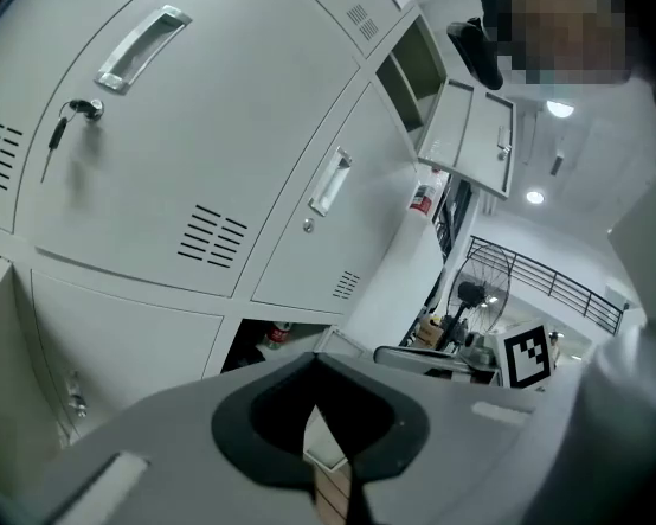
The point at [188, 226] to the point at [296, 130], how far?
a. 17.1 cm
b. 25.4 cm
a.
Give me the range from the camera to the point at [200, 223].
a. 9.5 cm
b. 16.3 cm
b.
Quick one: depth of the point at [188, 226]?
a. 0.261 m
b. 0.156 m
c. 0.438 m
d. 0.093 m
b.
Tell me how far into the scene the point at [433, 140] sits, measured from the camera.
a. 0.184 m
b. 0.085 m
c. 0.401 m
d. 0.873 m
c.
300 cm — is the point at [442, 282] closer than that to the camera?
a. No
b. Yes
b.
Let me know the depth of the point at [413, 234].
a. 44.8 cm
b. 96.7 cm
a.
